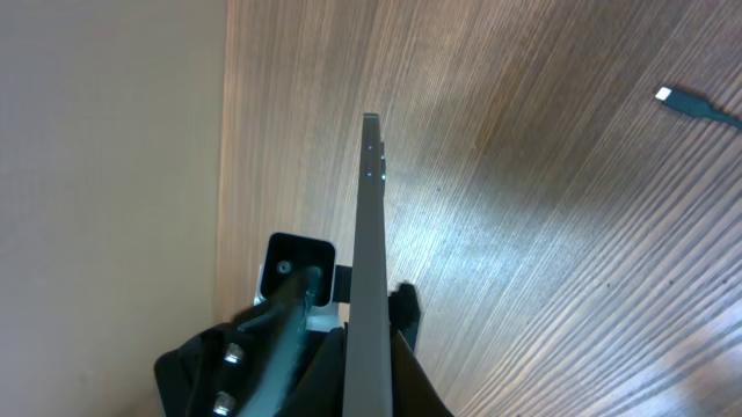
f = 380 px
Input: The phone located at (299, 253): how far in front of the fingers, along the direction the hand points? Use inches. Answer in JSON.
Output: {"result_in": 4.9}
Input: sideways move needed to align with the phone located at (299, 253)? Use inches. Answer in JSON. Positive means right.
Output: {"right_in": -1.6}
